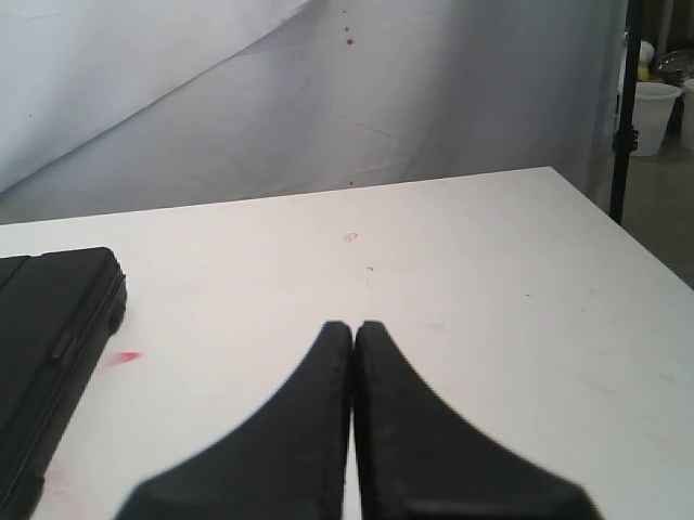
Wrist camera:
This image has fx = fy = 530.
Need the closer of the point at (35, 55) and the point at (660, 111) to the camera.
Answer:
The point at (35, 55).
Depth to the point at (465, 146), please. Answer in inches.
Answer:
40.7 inches.
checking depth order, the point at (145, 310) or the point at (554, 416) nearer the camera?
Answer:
The point at (554, 416).
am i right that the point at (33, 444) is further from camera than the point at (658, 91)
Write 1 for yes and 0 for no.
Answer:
0
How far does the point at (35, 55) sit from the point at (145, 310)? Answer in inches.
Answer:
23.2 inches.
